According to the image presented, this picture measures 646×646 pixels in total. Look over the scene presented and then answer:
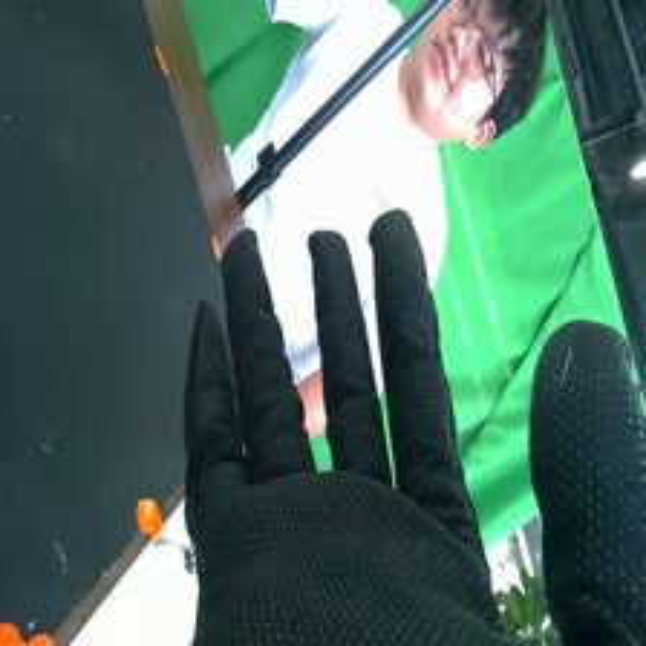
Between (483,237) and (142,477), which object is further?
(483,237)

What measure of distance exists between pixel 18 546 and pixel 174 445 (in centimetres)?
11.0

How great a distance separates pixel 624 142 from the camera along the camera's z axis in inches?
86.47

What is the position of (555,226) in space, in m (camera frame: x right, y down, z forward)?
(0.951, -0.221, 1.341)

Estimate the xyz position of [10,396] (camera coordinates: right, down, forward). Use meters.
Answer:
(-0.160, 0.022, 0.163)

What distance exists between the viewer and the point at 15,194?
19.3cm

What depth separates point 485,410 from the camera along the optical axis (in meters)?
1.472

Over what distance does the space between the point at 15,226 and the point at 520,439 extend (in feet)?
5.549

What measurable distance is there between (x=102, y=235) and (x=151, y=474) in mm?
109

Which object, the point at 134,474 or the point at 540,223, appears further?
the point at 540,223

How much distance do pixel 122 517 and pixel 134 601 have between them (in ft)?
0.096

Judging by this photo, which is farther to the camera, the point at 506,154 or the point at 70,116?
the point at 506,154

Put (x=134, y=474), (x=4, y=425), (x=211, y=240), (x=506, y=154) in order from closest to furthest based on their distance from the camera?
1. (x=4, y=425)
2. (x=134, y=474)
3. (x=211, y=240)
4. (x=506, y=154)

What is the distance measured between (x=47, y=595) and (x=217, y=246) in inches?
11.85

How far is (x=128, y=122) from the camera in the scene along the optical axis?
0.313 m

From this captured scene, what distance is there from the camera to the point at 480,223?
1367 millimetres

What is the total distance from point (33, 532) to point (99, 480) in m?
0.038

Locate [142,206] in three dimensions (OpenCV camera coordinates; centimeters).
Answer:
(-17.0, -6.0, 30.0)

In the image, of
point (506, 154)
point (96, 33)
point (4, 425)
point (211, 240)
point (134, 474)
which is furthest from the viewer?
point (506, 154)

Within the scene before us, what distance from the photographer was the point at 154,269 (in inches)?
11.55

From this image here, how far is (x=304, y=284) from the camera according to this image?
0.700 metres

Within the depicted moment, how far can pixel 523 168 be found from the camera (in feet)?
4.322

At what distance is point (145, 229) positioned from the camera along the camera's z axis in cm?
29.6
